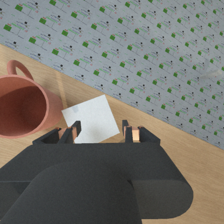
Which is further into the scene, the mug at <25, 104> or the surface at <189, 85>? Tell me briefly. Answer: Farther: the surface at <189, 85>
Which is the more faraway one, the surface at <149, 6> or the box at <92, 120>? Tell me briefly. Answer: The surface at <149, 6> lies farther out.
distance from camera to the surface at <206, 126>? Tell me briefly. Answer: Its depth is about 150.0 cm.
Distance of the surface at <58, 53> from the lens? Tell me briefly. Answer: Roughly 111.9 cm from the viewpoint.
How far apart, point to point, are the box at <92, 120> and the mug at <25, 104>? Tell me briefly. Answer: Around 15.7 cm.
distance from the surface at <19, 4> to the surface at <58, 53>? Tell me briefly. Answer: Somewhere around 53.4 cm.
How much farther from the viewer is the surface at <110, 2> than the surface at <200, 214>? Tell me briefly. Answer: 89.9 cm behind.
